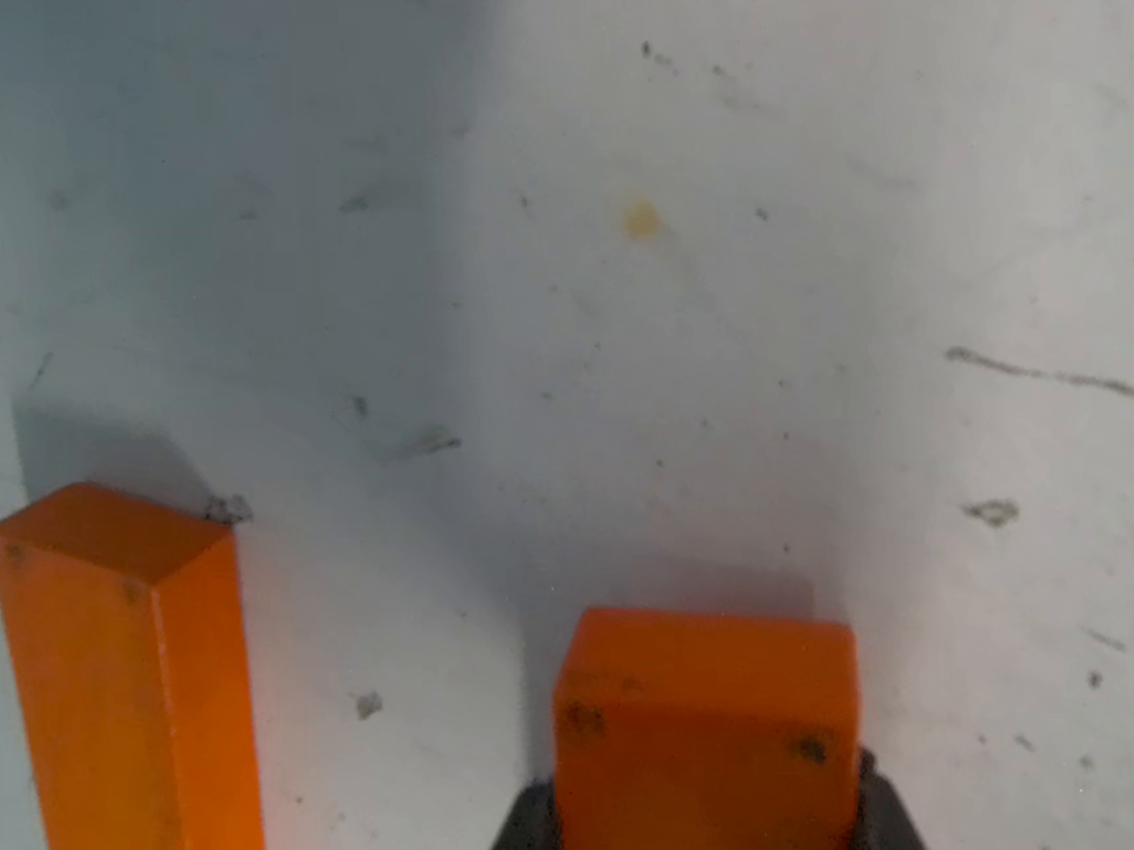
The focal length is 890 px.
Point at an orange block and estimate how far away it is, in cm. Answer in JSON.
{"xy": [704, 711], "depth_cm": 7.9}
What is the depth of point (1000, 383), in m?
0.085
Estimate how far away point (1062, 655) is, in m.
0.091
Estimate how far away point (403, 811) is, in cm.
13.0
